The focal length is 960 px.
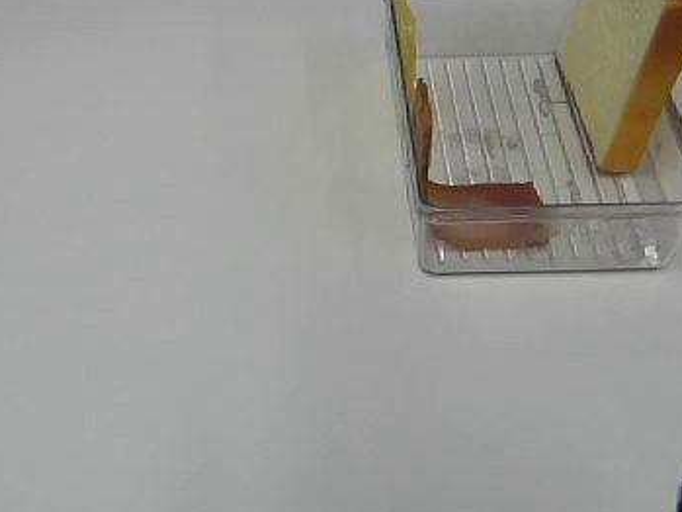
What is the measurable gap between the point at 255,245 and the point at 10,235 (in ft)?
0.403

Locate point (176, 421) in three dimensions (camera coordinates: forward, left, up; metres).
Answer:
(0.408, 0.070, -0.071)

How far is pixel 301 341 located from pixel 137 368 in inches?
2.97

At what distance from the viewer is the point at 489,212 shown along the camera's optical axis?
451mm

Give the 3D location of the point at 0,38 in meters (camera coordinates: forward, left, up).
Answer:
(0.586, 0.208, 0.133)

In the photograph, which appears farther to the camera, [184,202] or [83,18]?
[83,18]

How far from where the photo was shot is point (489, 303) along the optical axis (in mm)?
462

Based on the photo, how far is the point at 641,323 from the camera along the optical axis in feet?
1.501

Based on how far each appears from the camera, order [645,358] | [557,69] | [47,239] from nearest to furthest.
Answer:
[645,358]
[47,239]
[557,69]

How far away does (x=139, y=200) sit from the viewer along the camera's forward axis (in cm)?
49.7

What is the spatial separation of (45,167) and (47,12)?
0.143 m

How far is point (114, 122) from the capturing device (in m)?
0.539

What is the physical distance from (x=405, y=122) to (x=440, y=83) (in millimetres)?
91

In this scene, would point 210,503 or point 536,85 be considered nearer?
point 210,503

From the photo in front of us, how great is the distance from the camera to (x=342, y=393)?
1.384 feet

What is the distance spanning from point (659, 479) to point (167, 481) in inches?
7.90

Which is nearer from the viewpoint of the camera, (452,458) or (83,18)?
(452,458)

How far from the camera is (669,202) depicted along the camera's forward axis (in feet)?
1.479

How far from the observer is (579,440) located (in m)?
0.411

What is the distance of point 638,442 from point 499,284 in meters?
0.099

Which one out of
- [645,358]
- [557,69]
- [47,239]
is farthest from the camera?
[557,69]

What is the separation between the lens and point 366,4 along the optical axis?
0.623m

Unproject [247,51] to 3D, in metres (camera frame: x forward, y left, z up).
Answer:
(0.586, 0.057, 0.123)
